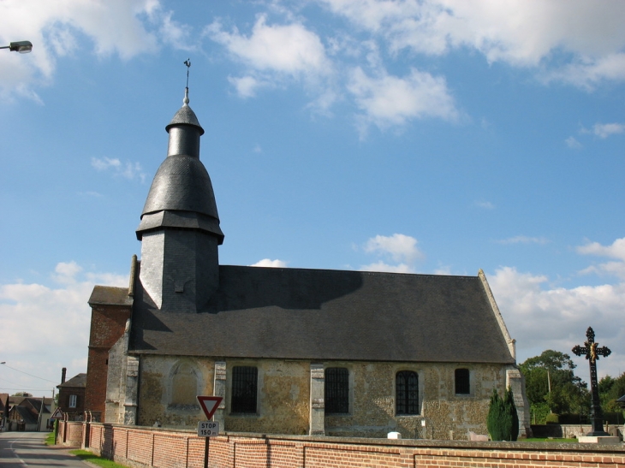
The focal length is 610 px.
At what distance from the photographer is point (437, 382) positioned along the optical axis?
2539 centimetres

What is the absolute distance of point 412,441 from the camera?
8.04m

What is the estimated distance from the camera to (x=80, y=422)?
27.4 metres

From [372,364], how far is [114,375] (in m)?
10.3

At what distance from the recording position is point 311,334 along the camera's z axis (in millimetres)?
25594

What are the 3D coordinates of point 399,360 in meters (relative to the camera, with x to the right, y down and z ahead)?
(3.56, 5.19, 24.95)

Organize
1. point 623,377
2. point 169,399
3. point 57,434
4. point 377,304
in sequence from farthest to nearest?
point 623,377 → point 57,434 → point 377,304 → point 169,399

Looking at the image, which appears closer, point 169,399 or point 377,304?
point 169,399

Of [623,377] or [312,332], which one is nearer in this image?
[312,332]

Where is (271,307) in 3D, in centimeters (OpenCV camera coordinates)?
(-178, 322, 2666)

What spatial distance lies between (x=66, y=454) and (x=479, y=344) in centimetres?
1752

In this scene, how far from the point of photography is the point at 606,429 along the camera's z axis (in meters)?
28.8

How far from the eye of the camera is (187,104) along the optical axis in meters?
28.9

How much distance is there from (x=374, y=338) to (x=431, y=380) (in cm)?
291

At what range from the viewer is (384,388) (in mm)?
24906

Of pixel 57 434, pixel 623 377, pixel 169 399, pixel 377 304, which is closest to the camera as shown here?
pixel 169 399

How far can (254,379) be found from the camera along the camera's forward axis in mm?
24422

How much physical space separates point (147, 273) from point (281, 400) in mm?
7909

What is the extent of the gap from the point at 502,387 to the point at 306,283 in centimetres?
967

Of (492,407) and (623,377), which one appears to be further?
(623,377)

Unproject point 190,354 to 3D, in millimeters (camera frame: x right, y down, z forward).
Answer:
(-4765, 4715, 23797)

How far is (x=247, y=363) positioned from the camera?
24406 millimetres

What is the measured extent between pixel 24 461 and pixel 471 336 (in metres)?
18.1
